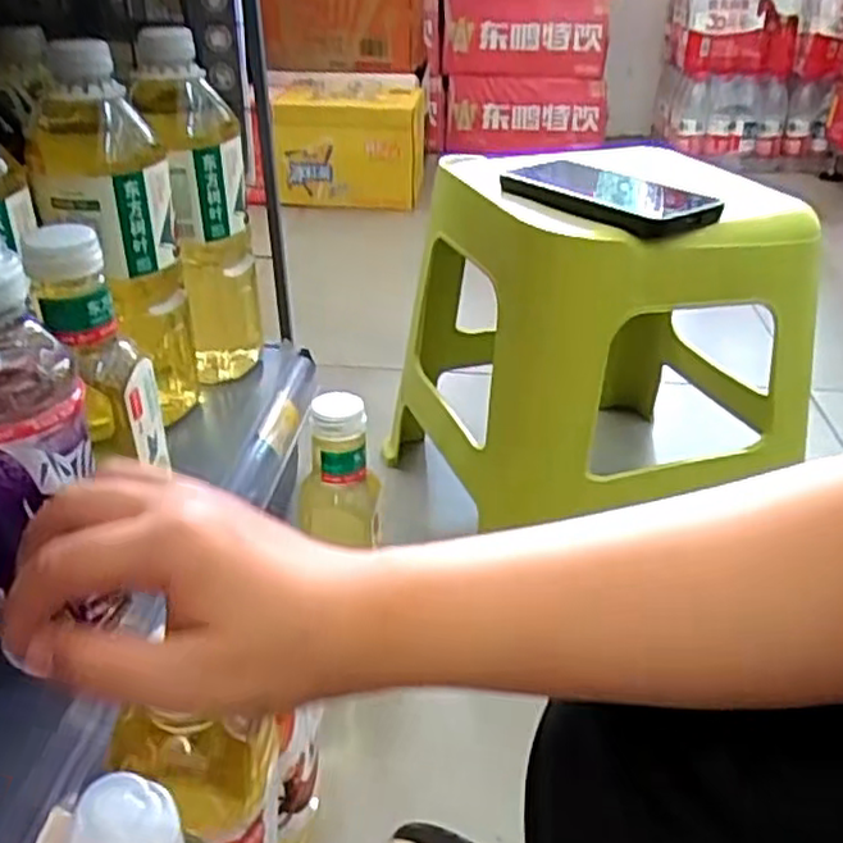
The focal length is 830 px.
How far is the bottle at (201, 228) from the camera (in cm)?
67.8
